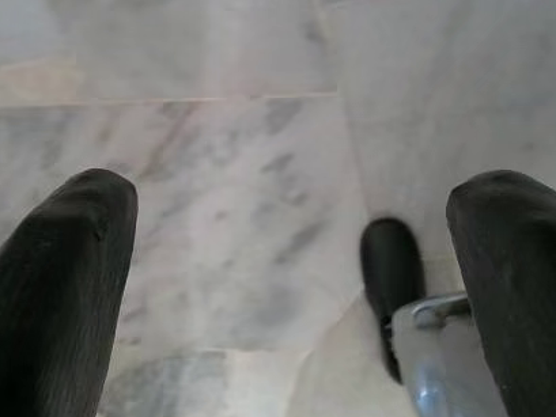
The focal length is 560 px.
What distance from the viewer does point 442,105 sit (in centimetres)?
64.5

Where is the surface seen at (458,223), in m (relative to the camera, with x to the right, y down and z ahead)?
(0.031, 0.003, 0.098)

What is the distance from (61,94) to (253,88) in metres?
0.253

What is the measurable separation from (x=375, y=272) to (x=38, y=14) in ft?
1.781

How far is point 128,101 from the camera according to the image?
2.241 ft

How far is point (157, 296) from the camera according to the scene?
70.2cm

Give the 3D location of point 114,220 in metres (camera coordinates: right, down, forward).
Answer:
(-0.025, 0.002, 0.084)

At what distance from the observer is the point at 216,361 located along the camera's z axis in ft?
2.300

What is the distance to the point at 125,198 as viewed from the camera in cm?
9.4

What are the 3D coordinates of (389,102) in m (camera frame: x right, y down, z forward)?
(0.132, -0.126, 0.650)

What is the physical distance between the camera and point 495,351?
8.9 cm

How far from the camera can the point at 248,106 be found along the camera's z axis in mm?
667

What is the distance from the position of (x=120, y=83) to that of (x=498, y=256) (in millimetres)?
664

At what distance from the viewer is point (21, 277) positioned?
2.50 inches

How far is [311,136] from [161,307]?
0.946 feet

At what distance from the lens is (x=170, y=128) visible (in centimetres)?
68.0

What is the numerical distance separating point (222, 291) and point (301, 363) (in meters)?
0.130

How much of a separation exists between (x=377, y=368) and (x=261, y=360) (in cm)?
14.0
